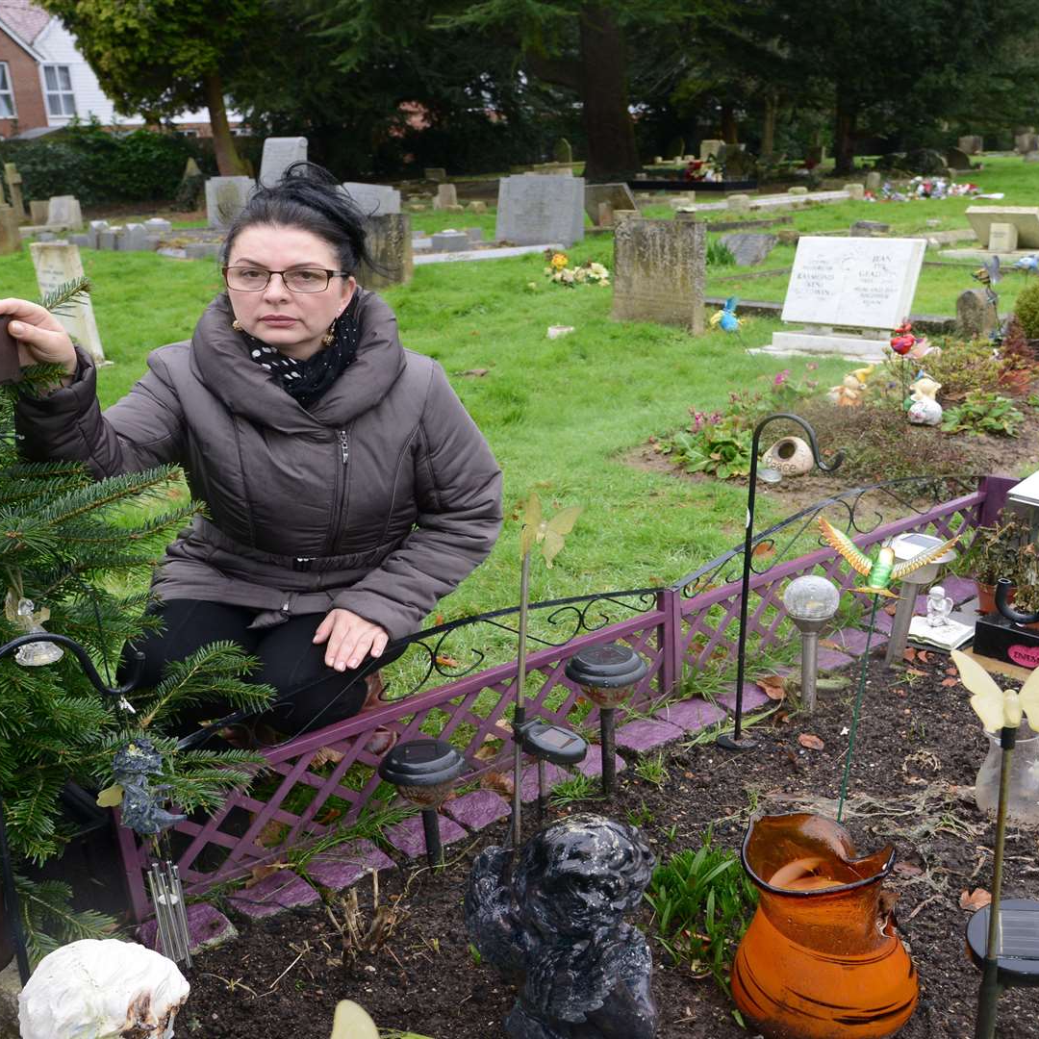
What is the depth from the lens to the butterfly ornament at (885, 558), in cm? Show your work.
Opposite edges: (818, 523), (959, 541)
Physical size across the line of sight ~ 40.2 cm
Apparent size = sqrt((959 - 818)**2 + (541 - 523)**2) = 142 px
Focal length ~ 1100 px
Distance = focal length * physical size / apparent size = 1100 * 40.2 / 142 = 311.4 cm
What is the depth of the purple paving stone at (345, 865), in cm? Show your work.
Opposite edges: (312, 879), (381, 850)
Physical size across the line of sight ~ 17.9 cm
Apparent size = sqrt((381 - 312)**2 + (879 - 850)**2) = 75 px
Distance = focal length * physical size / apparent size = 1100 * 17.9 / 75 = 262.5 cm
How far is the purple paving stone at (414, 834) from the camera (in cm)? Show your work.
Opposite edges: (391, 847), (455, 820)
Physical size across the line of sight ~ 17.1 cm
Apparent size = sqrt((455 - 391)**2 + (847 - 820)**2) = 69 px
Distance = focal length * physical size / apparent size = 1100 * 17.1 / 69 = 272.6 cm
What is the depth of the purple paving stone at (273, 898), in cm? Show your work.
Opposite edges: (231, 907), (310, 884)
Physical size across the line of sight ~ 19.0 cm
Apparent size = sqrt((310 - 231)**2 + (907 - 884)**2) = 82 px
Distance = focal length * physical size / apparent size = 1100 * 19.0 / 82 = 254.9 cm
